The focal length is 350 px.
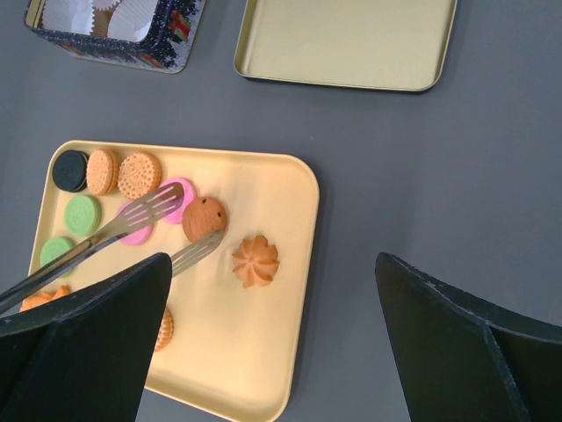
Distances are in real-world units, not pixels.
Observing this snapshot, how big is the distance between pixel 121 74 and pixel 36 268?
0.760ft

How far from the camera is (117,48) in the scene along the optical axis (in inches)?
12.67

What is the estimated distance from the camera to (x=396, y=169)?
0.27 m

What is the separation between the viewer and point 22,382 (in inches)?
2.47

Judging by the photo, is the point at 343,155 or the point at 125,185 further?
the point at 125,185

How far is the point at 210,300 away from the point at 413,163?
0.21 m

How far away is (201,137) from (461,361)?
0.30 m

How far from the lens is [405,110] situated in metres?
0.27

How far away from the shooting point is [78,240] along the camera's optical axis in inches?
14.34

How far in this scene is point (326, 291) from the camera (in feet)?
0.91

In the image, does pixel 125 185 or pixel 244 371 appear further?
pixel 125 185

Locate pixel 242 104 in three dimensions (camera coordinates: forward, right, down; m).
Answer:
(0.319, -0.035, -0.102)

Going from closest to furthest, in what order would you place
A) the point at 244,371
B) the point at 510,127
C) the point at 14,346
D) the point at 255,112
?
the point at 14,346 → the point at 510,127 → the point at 244,371 → the point at 255,112

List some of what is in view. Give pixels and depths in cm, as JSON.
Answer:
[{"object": "brown round cookie", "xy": [204, 219], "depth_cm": 30.4}, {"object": "flower-shaped cookie", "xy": [256, 261], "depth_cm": 28.7}, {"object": "gold lid", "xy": [350, 39], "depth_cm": 29.0}, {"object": "tin", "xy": [171, 49], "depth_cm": 32.4}]

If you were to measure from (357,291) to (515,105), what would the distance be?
0.18 meters

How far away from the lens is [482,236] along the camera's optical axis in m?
0.24

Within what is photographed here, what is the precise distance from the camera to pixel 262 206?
11.79 inches

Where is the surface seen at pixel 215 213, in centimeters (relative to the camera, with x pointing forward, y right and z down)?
(30.4, -5.7, -0.1)
